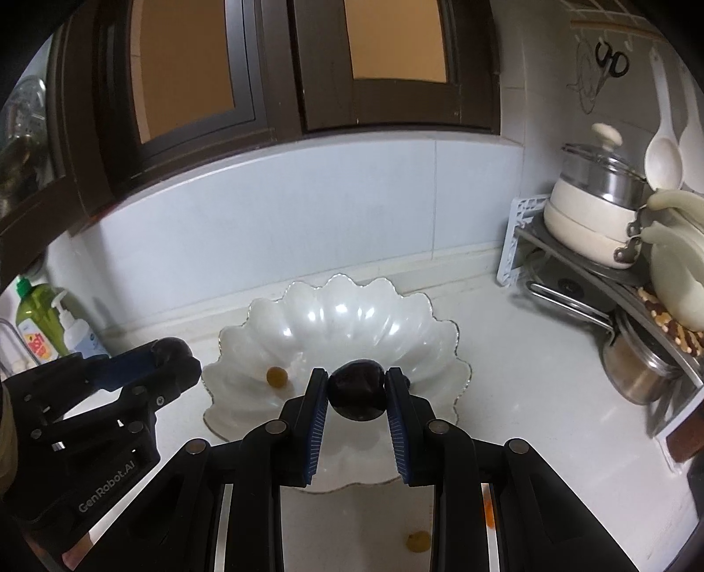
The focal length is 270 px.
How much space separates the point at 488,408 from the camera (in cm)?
26.9

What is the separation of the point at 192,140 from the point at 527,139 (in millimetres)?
574

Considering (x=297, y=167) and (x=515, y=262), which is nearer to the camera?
(x=297, y=167)

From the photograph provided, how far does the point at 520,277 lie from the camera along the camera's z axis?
43.5 centimetres

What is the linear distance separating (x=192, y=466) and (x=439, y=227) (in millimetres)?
428

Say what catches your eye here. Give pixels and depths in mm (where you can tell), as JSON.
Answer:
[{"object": "white counter", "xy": [528, 374], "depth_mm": 294}, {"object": "small golden fruit", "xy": [277, 377], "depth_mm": 305}, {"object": "small yellowish fruit", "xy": [418, 541]}, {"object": "white pump bottle", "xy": [79, 330]}, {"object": "green bottle", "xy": [38, 326]}]

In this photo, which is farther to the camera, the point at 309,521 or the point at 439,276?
the point at 439,276

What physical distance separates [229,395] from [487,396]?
0.978ft

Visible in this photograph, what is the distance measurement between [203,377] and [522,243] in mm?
491

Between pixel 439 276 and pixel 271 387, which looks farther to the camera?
pixel 439 276

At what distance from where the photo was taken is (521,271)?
1.394 ft

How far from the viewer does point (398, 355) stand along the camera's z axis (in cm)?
32.9

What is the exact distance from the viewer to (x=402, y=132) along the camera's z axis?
1.134 ft

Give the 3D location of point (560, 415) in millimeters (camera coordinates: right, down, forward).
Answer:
(248, 137, 239)

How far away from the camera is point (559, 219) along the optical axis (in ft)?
0.925

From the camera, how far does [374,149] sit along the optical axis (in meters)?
0.310

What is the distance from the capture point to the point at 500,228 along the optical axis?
1.425ft

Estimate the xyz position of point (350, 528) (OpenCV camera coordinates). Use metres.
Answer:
(-0.005, 0.207, 0.185)
